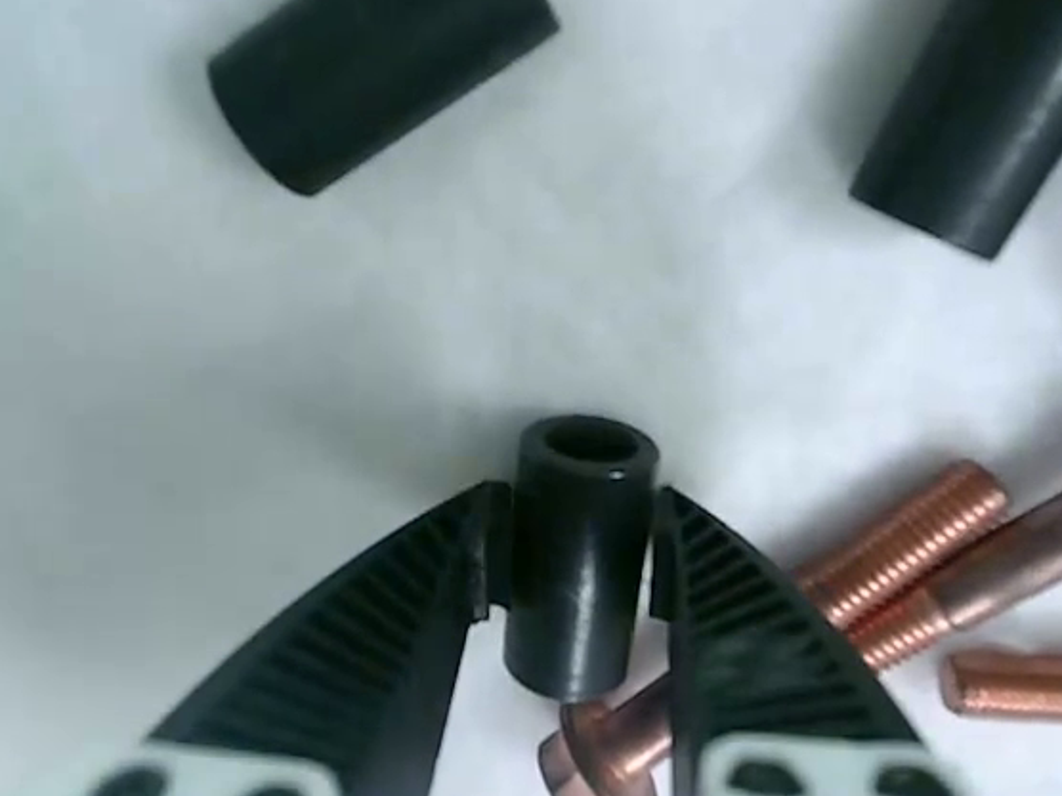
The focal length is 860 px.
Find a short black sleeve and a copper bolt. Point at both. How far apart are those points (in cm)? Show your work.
Short black sleeve: pixel (583, 541), depth: about 10.5 cm
Copper bolt: pixel (602, 768), depth: about 11.7 cm
Gap in the image plane: about 3.3 cm
Depth gap = 11.7 - 10.5 = 1.2 cm
Straight-line distance = sqrt(gap in the image plane^2 + depth gap^2) = sqrt(3.3^2 + 1.2^2) = 3.5 cm
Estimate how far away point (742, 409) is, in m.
0.109
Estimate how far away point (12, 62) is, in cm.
9.5
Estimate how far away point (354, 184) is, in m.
0.099
